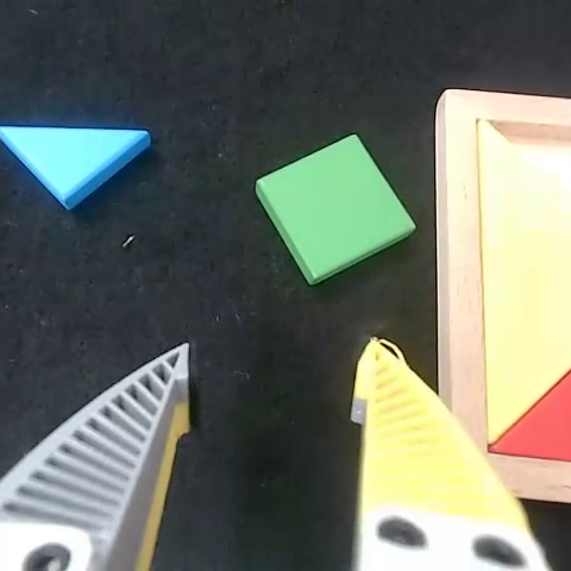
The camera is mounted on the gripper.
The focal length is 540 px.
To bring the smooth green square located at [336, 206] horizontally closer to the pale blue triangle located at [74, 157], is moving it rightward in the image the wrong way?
yes

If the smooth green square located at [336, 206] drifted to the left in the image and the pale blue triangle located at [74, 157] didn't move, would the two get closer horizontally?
yes

